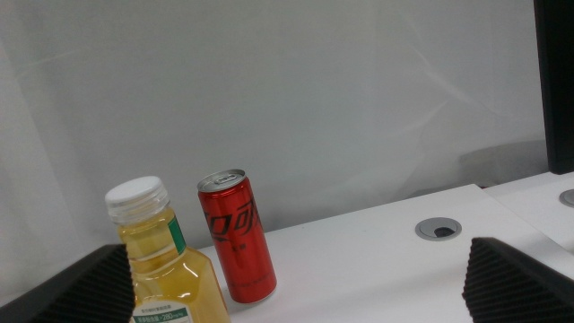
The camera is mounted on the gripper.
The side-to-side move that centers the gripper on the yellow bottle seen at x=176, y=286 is 8.4cm left.
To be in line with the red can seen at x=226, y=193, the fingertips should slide 6.8cm left.
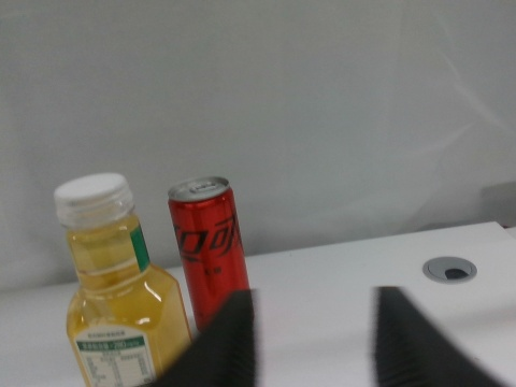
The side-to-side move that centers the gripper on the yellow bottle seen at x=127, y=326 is 10.5cm left.
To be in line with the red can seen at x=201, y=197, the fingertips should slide 9.0cm left.
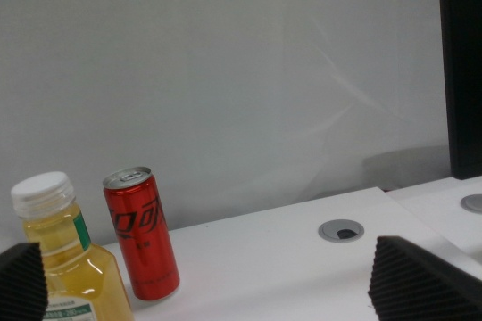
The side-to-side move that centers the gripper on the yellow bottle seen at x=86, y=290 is 8.4cm left.
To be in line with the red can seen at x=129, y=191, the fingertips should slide 7.4cm left.
